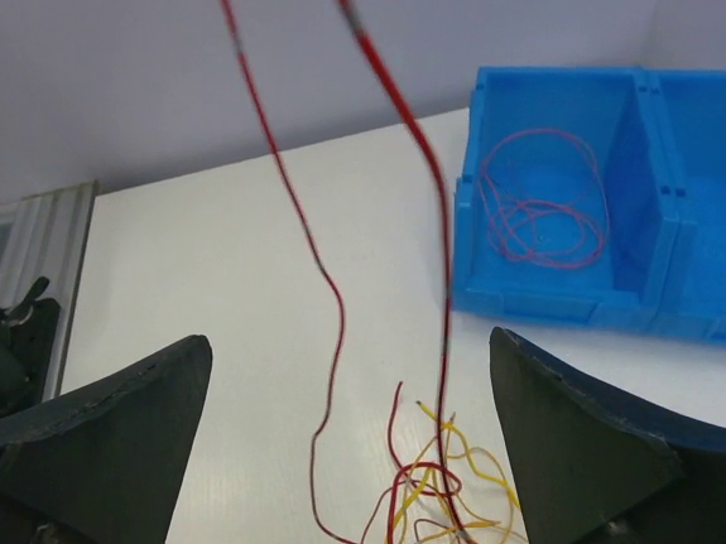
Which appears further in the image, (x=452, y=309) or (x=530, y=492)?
(x=452, y=309)

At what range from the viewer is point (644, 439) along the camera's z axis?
6.8 cm

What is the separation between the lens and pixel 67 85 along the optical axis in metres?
0.54

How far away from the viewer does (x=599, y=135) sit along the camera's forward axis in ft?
1.64

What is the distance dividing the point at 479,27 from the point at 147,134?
41.6cm

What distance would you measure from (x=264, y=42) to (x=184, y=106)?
12.0cm

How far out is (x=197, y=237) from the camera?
1.771 feet

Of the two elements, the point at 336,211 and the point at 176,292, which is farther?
the point at 336,211

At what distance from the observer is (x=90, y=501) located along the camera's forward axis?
8.3 centimetres

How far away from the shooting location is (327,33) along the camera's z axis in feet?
1.83

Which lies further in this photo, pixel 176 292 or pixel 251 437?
pixel 176 292

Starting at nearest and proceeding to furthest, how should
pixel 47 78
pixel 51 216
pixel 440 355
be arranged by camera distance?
pixel 440 355 → pixel 47 78 → pixel 51 216

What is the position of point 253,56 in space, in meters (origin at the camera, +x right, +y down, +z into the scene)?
(-0.122, -0.241, 0.557)

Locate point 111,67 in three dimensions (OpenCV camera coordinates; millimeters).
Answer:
(-268, -218, 532)

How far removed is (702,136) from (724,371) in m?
0.23

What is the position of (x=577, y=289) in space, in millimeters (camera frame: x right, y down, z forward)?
(163, 13, 376)

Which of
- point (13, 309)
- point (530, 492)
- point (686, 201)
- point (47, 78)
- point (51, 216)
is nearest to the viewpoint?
point (530, 492)

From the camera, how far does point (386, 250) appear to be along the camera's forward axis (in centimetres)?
49.7

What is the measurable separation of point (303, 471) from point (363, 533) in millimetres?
62

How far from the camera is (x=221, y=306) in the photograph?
475mm

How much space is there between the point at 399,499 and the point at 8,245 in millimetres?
520

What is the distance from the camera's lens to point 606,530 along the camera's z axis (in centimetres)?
7.6

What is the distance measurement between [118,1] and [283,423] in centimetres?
43.4
